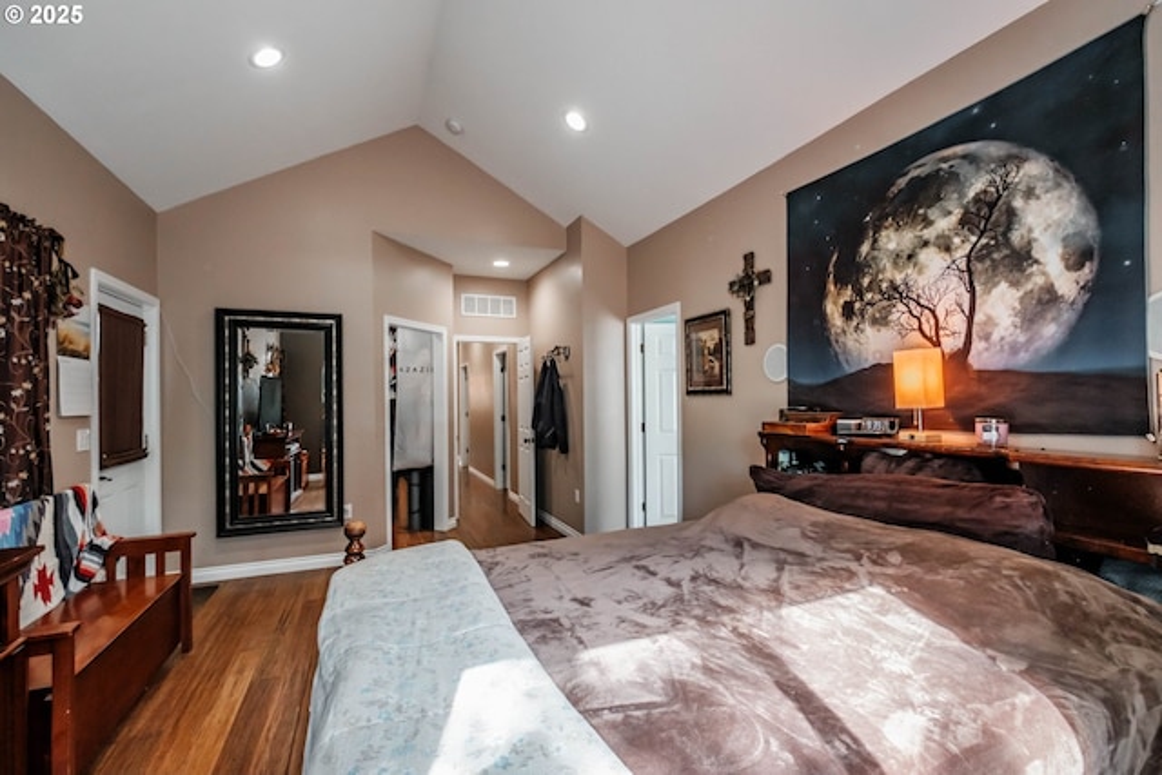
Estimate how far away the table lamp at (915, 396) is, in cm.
197.6
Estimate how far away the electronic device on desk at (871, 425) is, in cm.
222.5
